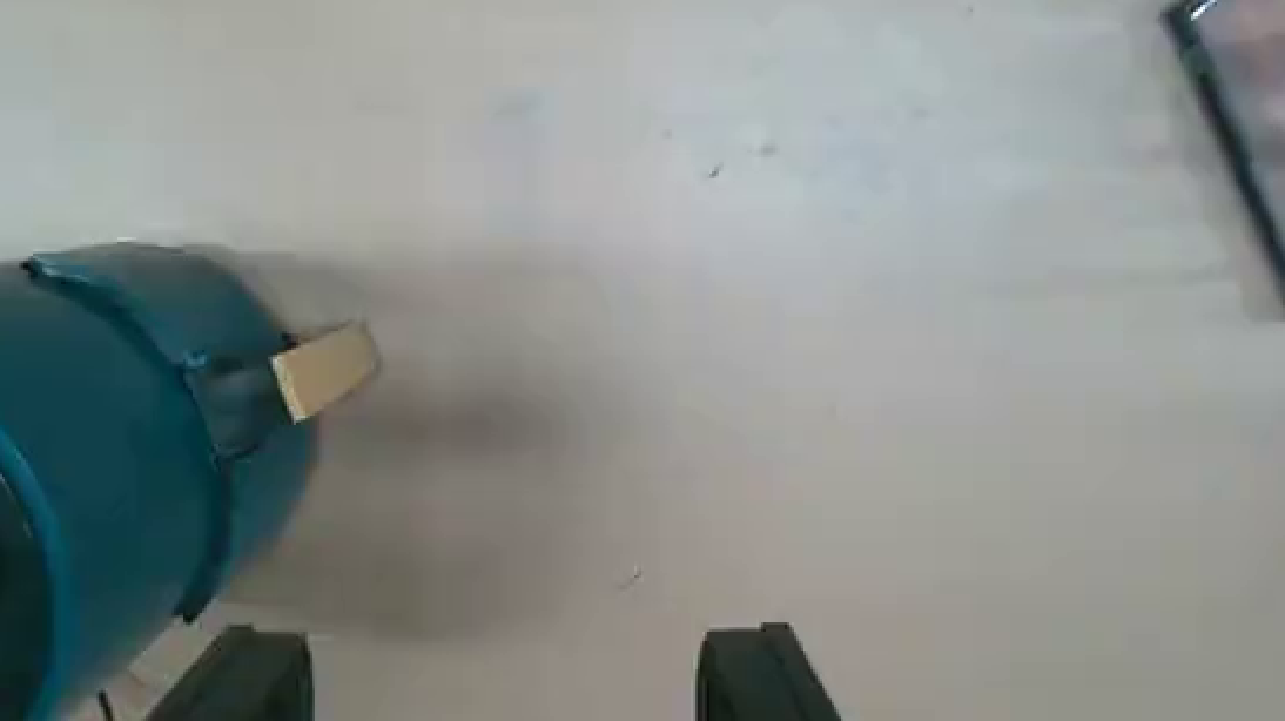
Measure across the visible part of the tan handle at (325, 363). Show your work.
Real span ~ 3.8 cm
Edges: (313, 338), (341, 398)
Span in pixels = sqrt((341 - 313)**2 + (398 - 338)**2) = 66 px
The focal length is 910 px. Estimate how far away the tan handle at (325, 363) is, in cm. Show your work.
Distance = focal length * real span / span in pixels = 910 * 3.8 / 66 = 52.4 cm
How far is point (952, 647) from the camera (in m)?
0.603
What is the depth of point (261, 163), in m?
0.562
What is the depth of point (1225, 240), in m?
0.551
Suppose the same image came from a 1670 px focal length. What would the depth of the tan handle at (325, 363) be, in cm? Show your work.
Distance = focal length * real span / span in pixels = 1670 * 3.8 / 66 = 96.2 cm
